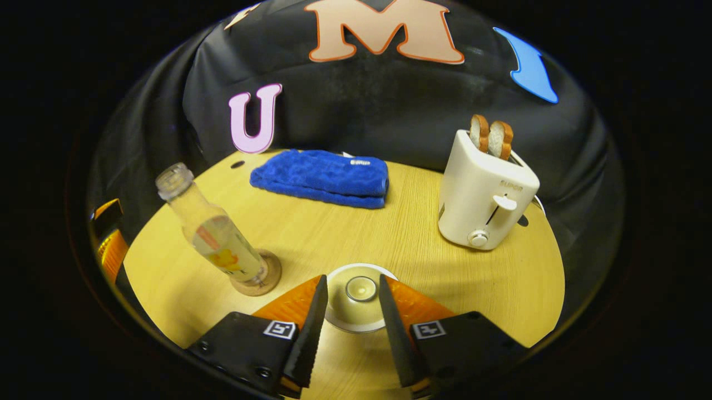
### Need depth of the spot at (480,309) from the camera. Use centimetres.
17.0 cm

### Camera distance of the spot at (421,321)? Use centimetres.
7.2 cm

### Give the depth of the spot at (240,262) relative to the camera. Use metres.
0.167 m

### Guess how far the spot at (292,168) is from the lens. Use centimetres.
41.6 cm

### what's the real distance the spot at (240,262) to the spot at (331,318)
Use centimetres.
13.1 cm

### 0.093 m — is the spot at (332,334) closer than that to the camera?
no

